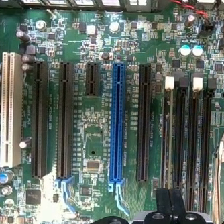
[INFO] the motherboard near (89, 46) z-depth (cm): 21.5
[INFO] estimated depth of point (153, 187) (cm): 20.8
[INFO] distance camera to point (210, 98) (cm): 19.4
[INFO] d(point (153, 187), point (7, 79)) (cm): 13.9
